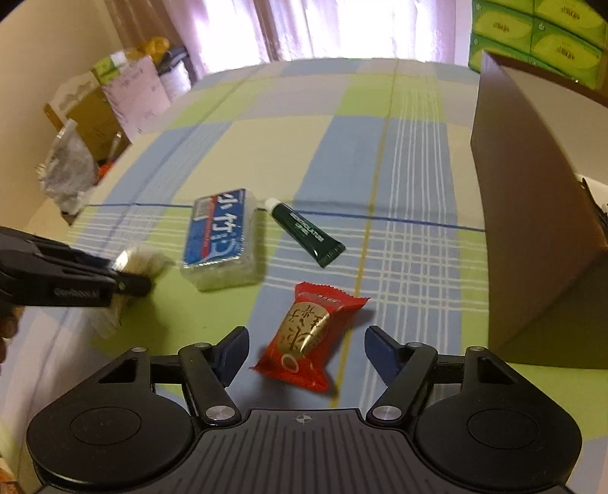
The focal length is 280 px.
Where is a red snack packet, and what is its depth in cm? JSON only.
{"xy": [298, 352], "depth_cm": 14.7}
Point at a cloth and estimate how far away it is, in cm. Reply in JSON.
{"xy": [364, 144], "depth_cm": 28.1}
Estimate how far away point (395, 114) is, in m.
0.31
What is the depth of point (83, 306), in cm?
12.8
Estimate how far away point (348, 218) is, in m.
0.23
